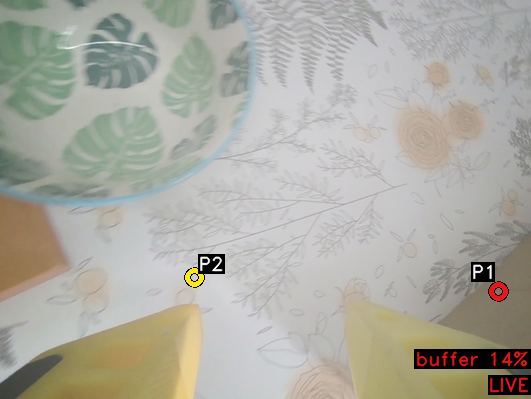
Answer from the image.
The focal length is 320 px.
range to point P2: 159 mm
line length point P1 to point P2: 178 mm
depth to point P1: 192 mm
